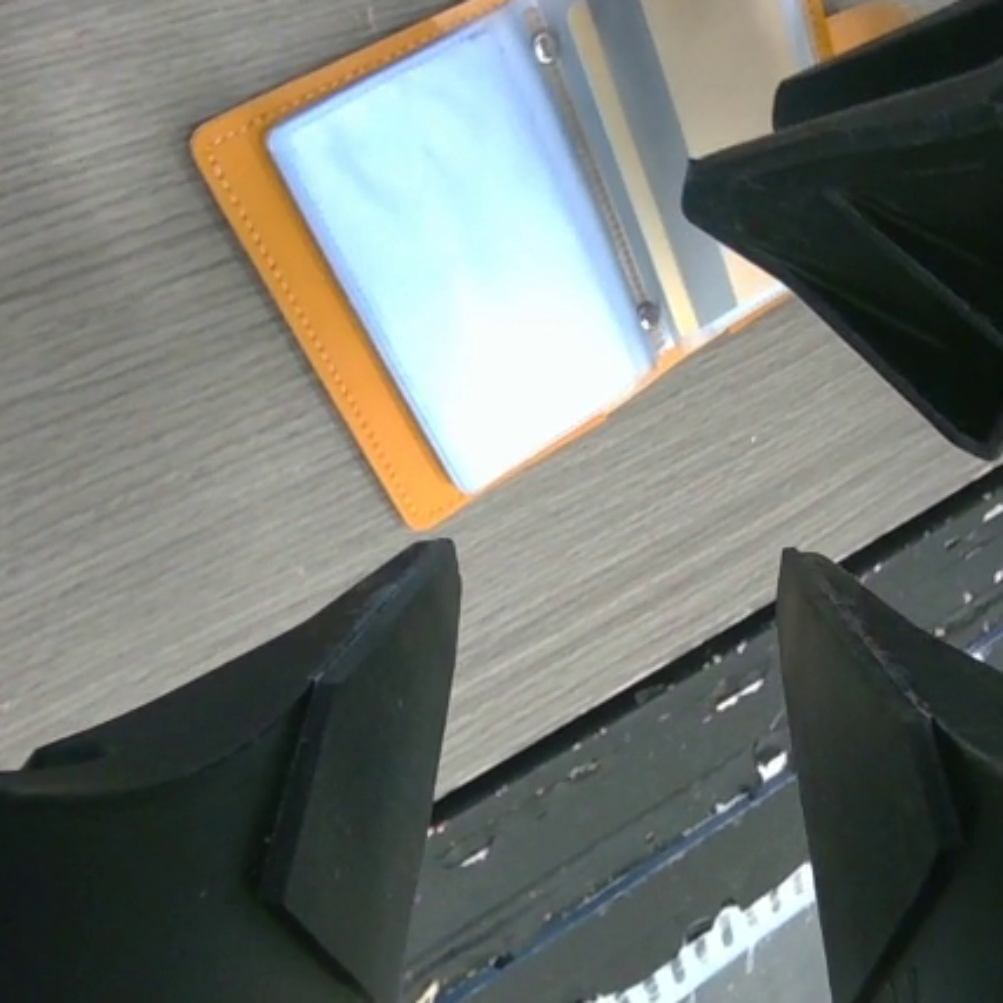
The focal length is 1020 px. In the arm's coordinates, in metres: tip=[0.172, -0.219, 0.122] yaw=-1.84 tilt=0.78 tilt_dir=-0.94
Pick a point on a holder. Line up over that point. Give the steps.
Holder: at (320, 346)
Where the gripper would land: (380, 412)
Gap right in the picture ≈ -0.013 m
Gap up in the picture ≈ 0.017 m
Picture right, in the arm's axes = (cos(yaw), sin(yaw)) = (cos(-1.84), sin(-1.84)) = (-0.266, -0.964)
Picture up, in the arm's axes = (-sin(yaw), cos(yaw)) = (0.964, -0.266)
Move = gap right · picture right + gap up · picture up = -0.013 · (-0.266, -0.964) + 0.017 · (0.964, -0.266) = (0.020, 0.008) m
Goal = tip + move = (0.172, -0.219) + (0.020, 0.008) = (0.192, -0.211) m
Distance to move = √(0.020² + 0.008²) = 0.022 m
Lined up before moving (within 0.02 m)? 0.022 ≥ 0.02, so no
